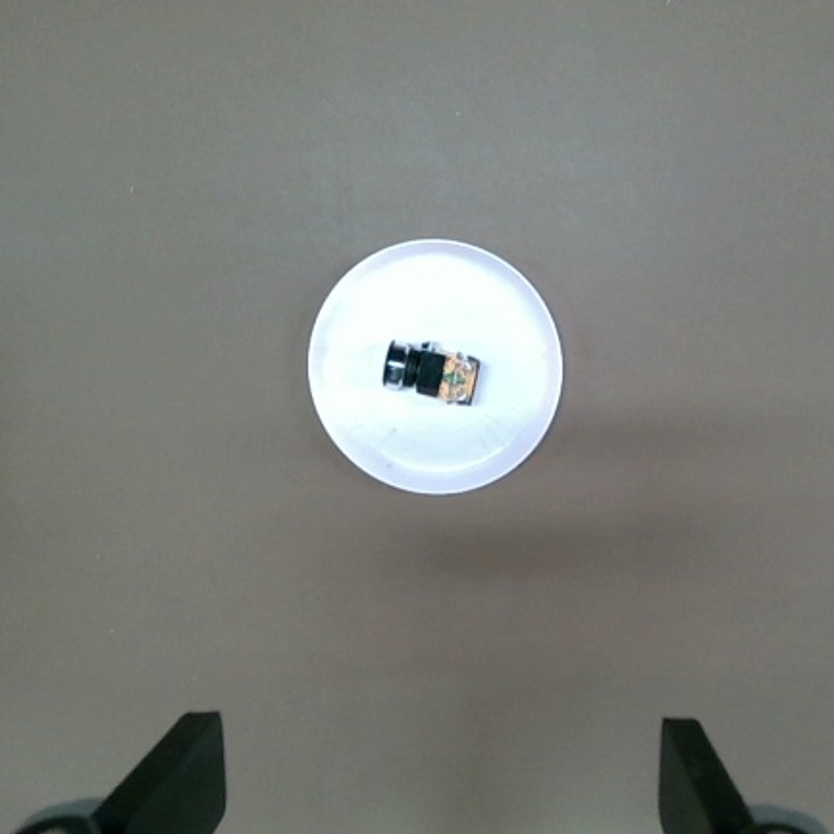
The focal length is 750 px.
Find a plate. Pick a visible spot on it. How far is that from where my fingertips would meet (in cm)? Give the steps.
Where the fingertips would meet: pixel (448, 736), depth ≈ 16.4 cm
Plate: pixel (447, 293), depth ≈ 54.5 cm
Forward = object depth − fingertip depth = 54.5 − 16.4 = 38.1 cm
Right of the fingertips ≈ -2.6 cm
Down from the fingertips ≈ -18.5 cm
Distance = √(forward² + right² + down²) = √(38.1² + (-2.6)² + (-18.5)²) = 42.4 cm
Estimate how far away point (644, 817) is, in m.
0.646
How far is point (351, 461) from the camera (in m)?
0.579
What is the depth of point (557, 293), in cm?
54.8
